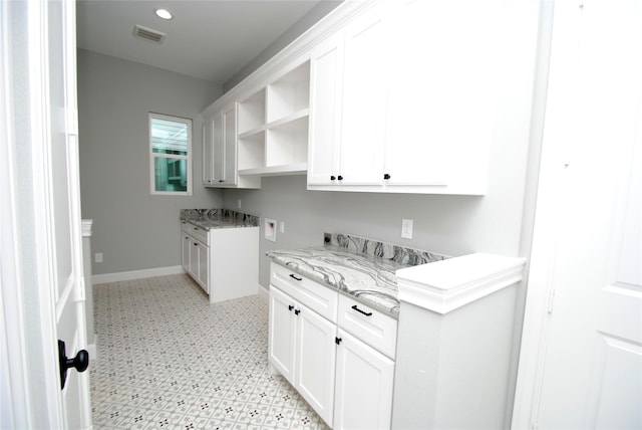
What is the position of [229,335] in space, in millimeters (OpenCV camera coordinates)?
(-864, 1129, 2670)

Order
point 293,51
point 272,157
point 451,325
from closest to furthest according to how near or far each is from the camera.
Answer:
point 451,325 → point 293,51 → point 272,157

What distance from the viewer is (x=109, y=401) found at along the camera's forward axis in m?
1.81

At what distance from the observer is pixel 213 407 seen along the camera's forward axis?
180 cm

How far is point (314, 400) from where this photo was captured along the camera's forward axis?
1633 millimetres

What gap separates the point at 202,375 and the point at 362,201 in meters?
1.76

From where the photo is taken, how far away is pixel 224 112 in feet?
11.9

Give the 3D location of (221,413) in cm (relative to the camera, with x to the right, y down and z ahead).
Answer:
(-62, 122, 175)

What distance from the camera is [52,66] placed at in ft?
2.13

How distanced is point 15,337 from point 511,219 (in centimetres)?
167

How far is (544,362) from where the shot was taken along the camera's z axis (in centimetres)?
132

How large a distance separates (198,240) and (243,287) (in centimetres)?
86

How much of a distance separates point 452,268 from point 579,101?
884mm

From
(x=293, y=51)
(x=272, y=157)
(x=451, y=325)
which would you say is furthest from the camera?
(x=272, y=157)

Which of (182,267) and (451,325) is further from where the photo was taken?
(182,267)

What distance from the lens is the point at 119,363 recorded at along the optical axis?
220cm

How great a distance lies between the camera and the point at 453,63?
1295 millimetres

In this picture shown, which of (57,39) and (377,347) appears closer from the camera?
(57,39)

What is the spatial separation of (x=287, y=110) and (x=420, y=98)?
1593mm

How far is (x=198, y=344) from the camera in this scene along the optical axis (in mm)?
2498

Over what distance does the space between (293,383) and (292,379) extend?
0.02 metres

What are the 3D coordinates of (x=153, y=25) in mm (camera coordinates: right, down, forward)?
(-1755, -1986, 2979)

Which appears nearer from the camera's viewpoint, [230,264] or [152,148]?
[230,264]
